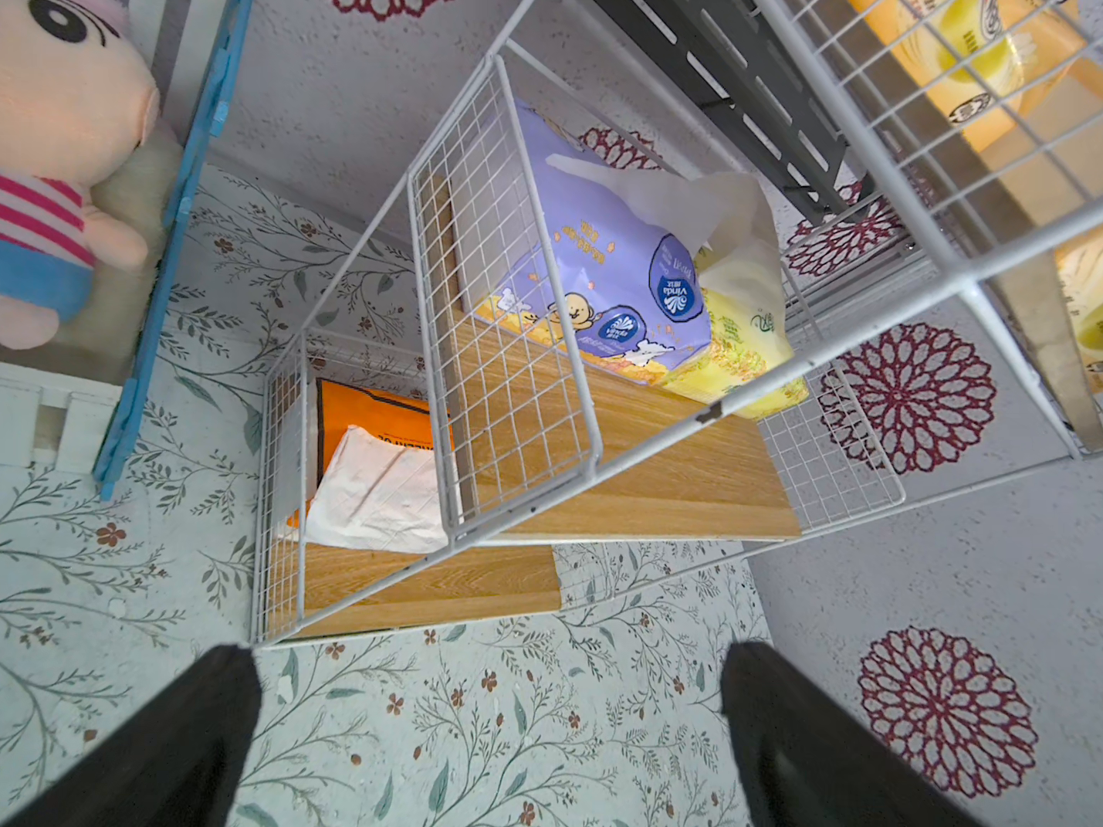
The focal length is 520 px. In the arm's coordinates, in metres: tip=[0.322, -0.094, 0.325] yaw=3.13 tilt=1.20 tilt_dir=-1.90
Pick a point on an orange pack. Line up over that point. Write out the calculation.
Orange pack: at (375, 410)
Going straight down, the gripper lands at: (156, 737)
Gap right in the picture ~ 0.066 m
Gap up in the picture ~ 0.195 m
Picture right, in the arm's axes = (cos(yaw), sin(yaw)) = (cos(3.13), sin(3.13)) = (-1.000, 0.012)
Picture up, in the arm's axes = (-sin(yaw), cos(yaw)) = (-0.012, -1.000)
Move = gap right * picture right + gap up * picture up = 0.066 * (-1.000, 0.012) + 0.195 * (-0.012, -1.000) = (-0.068, -0.194) m
Target = tip + move = (0.322, -0.094) + (-0.068, -0.194) = (0.254, -0.288) m
Length of the move = sqrt((-0.068)**2 + (-0.194)**2) = 0.206 m
Lined up before the move (within 0.02 m)? 0.206 >= 0.02, so no
